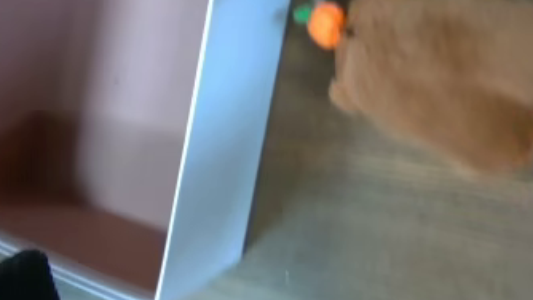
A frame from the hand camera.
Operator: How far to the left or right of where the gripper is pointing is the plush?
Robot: 0.07m to the right.
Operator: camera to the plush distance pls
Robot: 0.23m.
